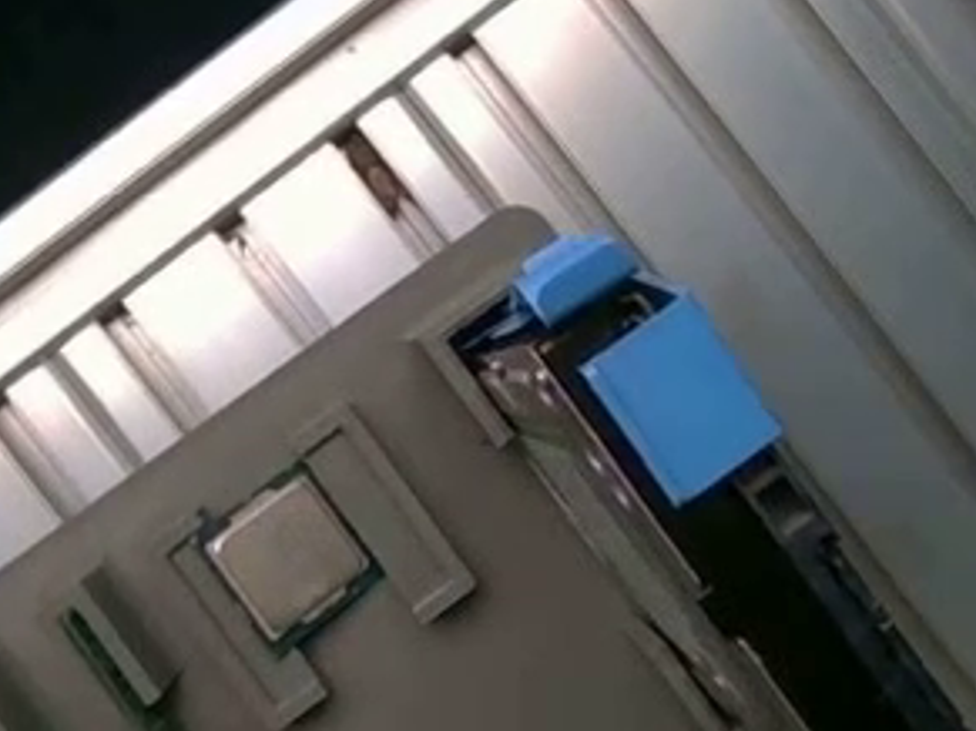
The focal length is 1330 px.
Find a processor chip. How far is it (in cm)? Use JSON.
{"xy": [286, 554], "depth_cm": 34.1}
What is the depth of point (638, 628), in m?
0.34
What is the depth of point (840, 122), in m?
0.37
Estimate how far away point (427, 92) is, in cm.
36.3
